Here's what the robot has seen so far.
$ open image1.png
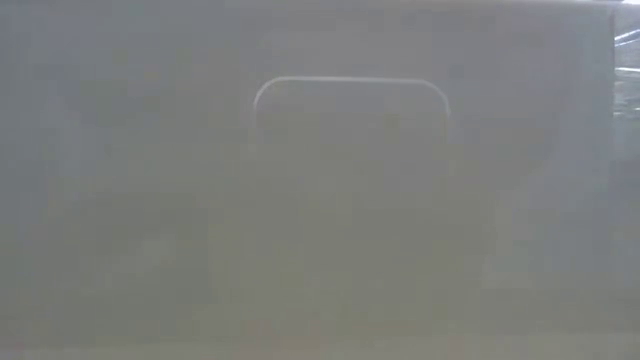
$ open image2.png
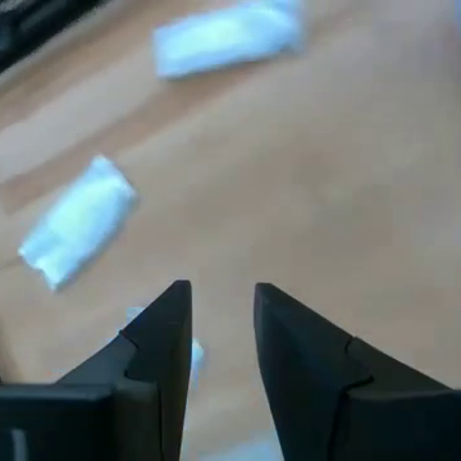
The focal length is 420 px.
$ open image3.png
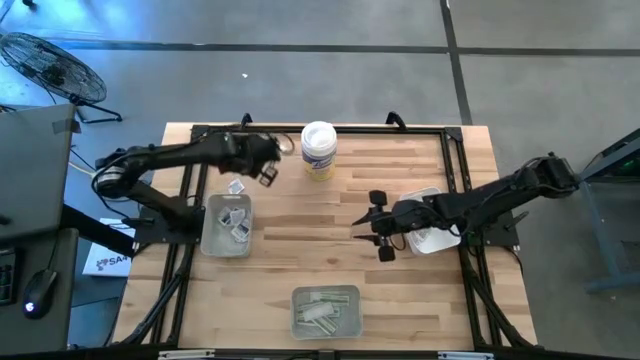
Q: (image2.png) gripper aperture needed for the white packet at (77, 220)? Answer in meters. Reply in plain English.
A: The white packet at (77, 220): about 0.044 metres.
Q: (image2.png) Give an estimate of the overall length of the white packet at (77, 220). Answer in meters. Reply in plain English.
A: 0.087 metres end to end.
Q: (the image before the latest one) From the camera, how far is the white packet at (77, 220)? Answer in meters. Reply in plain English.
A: The camera is 0.272 metres from the white packet at (77, 220).
